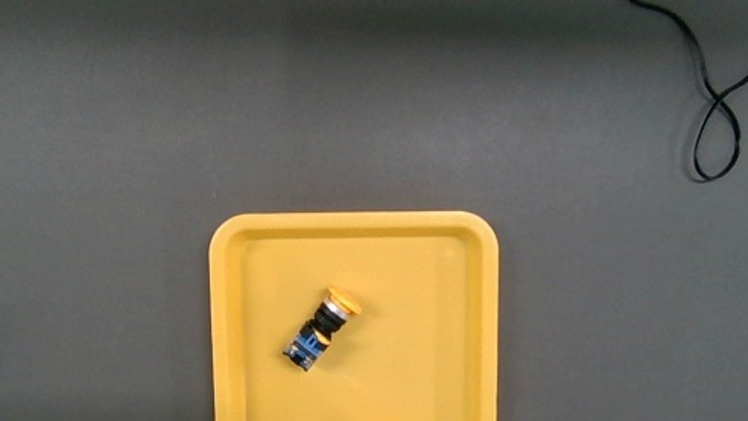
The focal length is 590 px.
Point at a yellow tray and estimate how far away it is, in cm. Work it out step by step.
Location: (440, 379)
Edges: (213, 385), (496, 385)
Span in pixels = 496 - 213 = 283 px
Physical span ~ 26.6 cm
Depth = focal length * physical span / span in pixels = 590 * 26.6 / 283 = 55.5 cm
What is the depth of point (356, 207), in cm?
56.6
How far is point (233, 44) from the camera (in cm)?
55.6
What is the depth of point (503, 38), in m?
0.545
